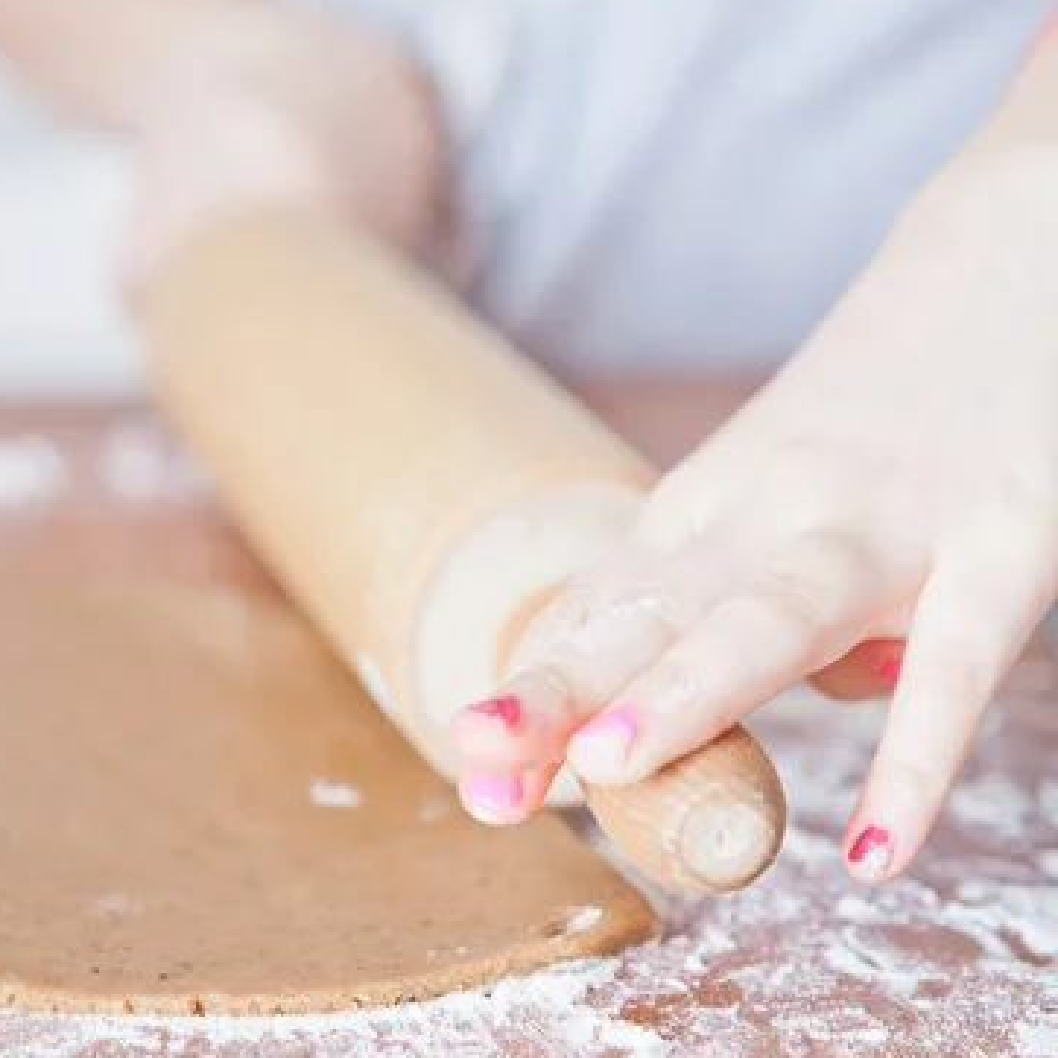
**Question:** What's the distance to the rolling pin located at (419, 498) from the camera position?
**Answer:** Approximately 62.3 cm.

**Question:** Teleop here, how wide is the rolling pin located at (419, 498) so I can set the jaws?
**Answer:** Approximately 6.6 cm.

